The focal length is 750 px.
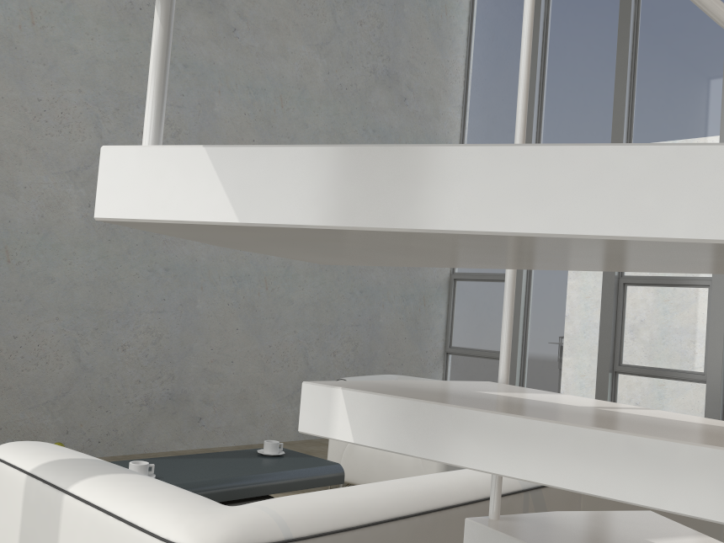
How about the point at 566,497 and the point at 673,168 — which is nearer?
the point at 673,168

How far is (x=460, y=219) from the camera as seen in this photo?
0.49 metres

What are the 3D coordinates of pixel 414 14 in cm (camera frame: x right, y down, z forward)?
(51, -251, 734)

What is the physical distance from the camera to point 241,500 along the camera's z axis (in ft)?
10.2

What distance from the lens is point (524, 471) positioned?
69 centimetres

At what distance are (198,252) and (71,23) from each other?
1.77 metres

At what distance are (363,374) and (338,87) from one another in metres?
2.59

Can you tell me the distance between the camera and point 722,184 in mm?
442

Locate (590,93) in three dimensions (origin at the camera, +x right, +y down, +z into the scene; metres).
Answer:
(2.12, -1.65, 6.96)

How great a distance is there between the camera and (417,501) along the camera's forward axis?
1615 millimetres

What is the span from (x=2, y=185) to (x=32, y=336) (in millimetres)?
952

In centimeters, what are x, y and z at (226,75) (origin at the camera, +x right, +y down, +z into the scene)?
(-104, -151, 574)

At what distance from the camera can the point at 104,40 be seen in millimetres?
5011

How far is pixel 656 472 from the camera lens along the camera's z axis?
0.62m

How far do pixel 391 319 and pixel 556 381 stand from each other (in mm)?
1632

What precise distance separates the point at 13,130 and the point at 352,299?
320cm

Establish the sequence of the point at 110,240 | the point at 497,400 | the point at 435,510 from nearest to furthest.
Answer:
1. the point at 497,400
2. the point at 435,510
3. the point at 110,240

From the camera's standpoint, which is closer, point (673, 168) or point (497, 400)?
point (673, 168)

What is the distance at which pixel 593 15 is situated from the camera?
703 centimetres

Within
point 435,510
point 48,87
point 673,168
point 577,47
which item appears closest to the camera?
point 673,168

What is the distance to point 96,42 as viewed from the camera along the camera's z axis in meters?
4.97

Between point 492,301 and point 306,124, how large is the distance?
2623 mm
